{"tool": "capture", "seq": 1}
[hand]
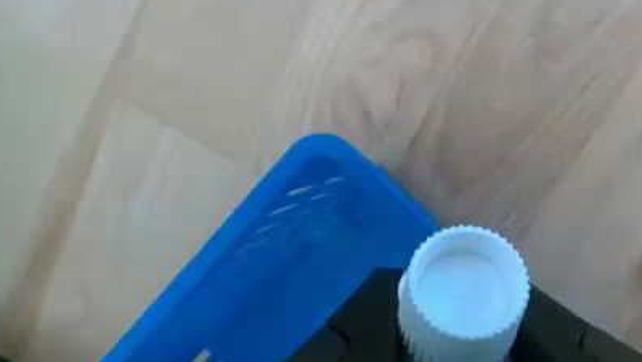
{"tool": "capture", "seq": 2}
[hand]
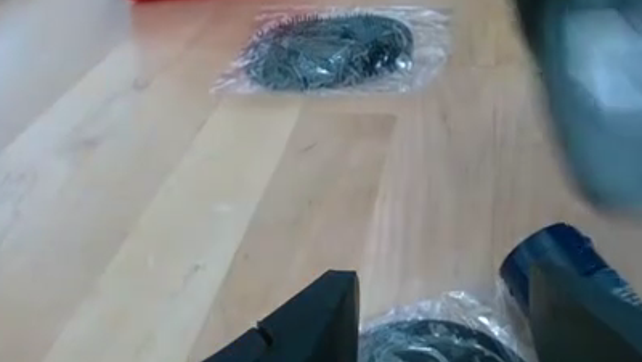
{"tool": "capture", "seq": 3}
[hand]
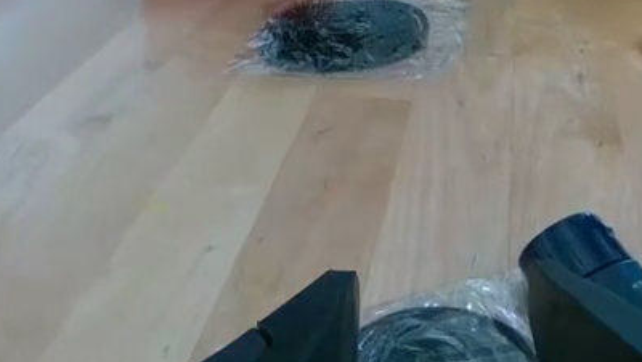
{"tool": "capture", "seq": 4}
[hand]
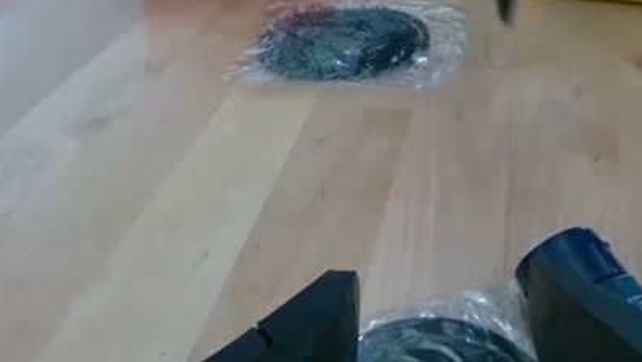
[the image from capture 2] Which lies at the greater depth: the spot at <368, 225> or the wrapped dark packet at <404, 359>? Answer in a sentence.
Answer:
Of the spot at <368, 225> and the wrapped dark packet at <404, 359>, the more distant from the viewpoint is the spot at <368, 225>.
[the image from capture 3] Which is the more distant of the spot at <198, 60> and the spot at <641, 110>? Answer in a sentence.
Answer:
Between the spot at <198, 60> and the spot at <641, 110>, the more distant from the lens is the spot at <198, 60>.
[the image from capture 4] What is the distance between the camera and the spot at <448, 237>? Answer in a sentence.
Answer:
The camera depth at the spot at <448, 237> is 18.5 centimetres.
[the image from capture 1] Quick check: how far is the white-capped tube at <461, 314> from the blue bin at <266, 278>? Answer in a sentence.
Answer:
The Euclidean distance from the white-capped tube at <461, 314> to the blue bin at <266, 278> measures 12.7 centimetres.
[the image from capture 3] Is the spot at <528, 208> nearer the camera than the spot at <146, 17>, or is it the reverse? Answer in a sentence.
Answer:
Weighing the spot at <528, 208> against the spot at <146, 17> for camera distance, the nearer is the spot at <528, 208>.
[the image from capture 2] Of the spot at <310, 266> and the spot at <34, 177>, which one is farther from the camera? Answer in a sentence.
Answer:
Given the spot at <34, 177> and the spot at <310, 266>, the farther one from the lens is the spot at <34, 177>.
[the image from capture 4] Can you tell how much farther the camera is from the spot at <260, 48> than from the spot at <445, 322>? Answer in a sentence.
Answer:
Subtracting the depth of the spot at <445, 322> from that of the spot at <260, 48> gives 14.8 centimetres.
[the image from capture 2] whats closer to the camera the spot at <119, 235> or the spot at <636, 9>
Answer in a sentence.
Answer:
Comparing how far the spot at <119, 235> and the spot at <636, 9> are from the camera, the nearer is the spot at <636, 9>.
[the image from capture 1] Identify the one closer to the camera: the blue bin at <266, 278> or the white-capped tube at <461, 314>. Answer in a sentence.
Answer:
From the camera's viewpoint, the closer of the blue bin at <266, 278> and the white-capped tube at <461, 314> is the white-capped tube.
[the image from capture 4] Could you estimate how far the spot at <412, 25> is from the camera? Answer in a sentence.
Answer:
The distance between the lens and the spot at <412, 25> is 30.4 centimetres.
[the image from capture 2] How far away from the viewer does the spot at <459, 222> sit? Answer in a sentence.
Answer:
The camera is separated from the spot at <459, 222> by 19.2 centimetres.
